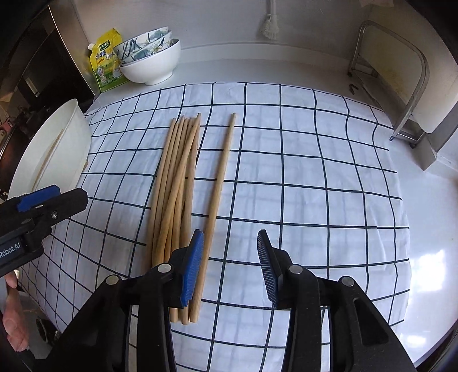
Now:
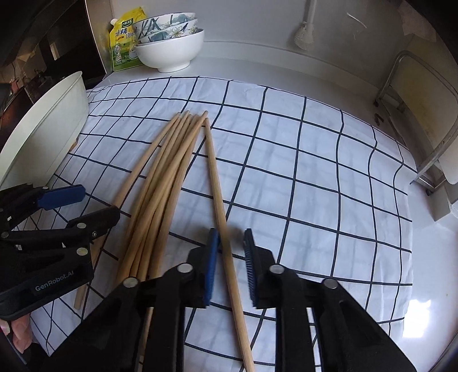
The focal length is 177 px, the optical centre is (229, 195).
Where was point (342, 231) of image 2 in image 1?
[330, 187]
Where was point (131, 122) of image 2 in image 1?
[135, 134]
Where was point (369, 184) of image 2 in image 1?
[349, 146]
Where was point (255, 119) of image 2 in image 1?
[241, 112]
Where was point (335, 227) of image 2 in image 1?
[323, 185]
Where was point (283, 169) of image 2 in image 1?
[272, 147]
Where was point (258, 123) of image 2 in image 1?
[244, 114]
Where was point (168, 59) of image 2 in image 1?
[153, 73]
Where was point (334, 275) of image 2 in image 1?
[330, 223]
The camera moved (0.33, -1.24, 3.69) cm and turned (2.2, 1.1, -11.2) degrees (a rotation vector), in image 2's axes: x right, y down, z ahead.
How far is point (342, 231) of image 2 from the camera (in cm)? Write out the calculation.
In image 1: (330, 187)
Lens distortion: too large to triangulate
Depth ≈ 12.7 cm
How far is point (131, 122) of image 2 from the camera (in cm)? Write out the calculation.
In image 1: (135, 134)
Lens distortion: too large to triangulate
Depth ≈ 19.0 cm
